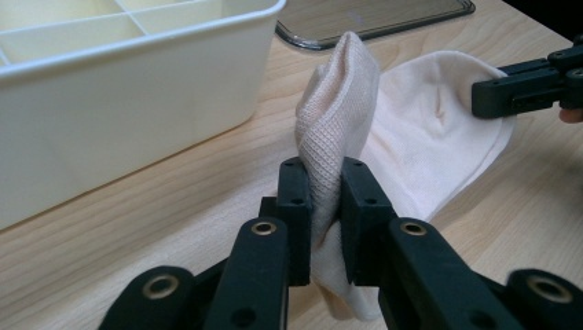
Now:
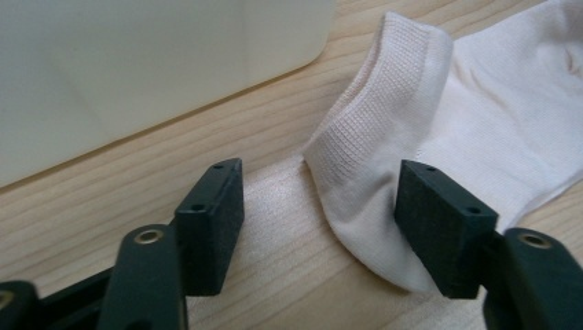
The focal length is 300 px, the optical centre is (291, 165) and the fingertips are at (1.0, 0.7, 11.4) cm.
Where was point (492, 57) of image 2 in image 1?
[380, 105]
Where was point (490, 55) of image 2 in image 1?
[378, 104]
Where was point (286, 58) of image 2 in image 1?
[225, 120]
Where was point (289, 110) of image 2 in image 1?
[229, 160]
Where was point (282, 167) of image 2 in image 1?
[224, 206]
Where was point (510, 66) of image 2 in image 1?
[393, 114]
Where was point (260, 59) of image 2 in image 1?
[204, 123]
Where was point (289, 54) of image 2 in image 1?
[227, 118]
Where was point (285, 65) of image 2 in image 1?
[224, 125]
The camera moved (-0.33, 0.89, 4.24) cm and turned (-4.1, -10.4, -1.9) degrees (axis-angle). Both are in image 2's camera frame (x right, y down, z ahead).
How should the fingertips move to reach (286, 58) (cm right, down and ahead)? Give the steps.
In image 1: (225, 120)
Lens distortion: small
Corrected for the turn = (225, 120) rotated by (4.1, 10.4, 1.9) degrees = (282, 98)
Shift in y = 98 − 58 = 40 px
Pixels from centre = 98 − 165 = -67 px
Depth = (focal length × move down − pixels from centre × move ahead) / shift = (300 × 0.89 − (-67) × 4.24) / 40 = (267 − (-284.08)) / 40 = 551.08 / 40 = 13.8 cm
Right of the camera = (x − centre x) × depth / focal length = (286 − 291) × 13.8 / 300 = -0.2 cm
Down from the camera = (y − centre y) × depth / focal length = (58 − 165) × 13.8 / 300 = -4.9 cm
Offset = (right, down, depth) − fingertips = (-0.2, -4.9, 13.8) − (1.0, 0.7, 11.4) = (-1.2, -5.6, 2.4) cm
Between the fingers? no
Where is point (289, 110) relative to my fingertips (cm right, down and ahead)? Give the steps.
In image 1: (229, 160)
Lens distortion: small
Corrected for the turn = (229, 160) rotated by (4.1, 10.4, 1.9) degrees = (285, 138)
Shift in y = 138 − 110 = 28 px
Pixels from centre = 138 − 165 = -27 px
Depth = (focal length × move down − pixels from centre × move ahead) / shift = (300 × 0.89 − (-27) × 4.24) / 28 = (267 − (-114.48)) / 28 = 381.48 / 28 = 13.6 cm
Right of the camera = (x − centre x) × depth / focal length = (289 − 291) × 13.6 / 300 = -0.1 cm
Down from the camera = (y − centre y) × depth / focal length = (110 − 165) × 13.6 / 300 = -2.5 cm
Offset = (right, down, depth) − fingertips = (-0.1, -2.5, 13.6) − (1.0, 0.7, 11.4) = (-1.1, -3.2, 2.2) cm
Between the fingers? no
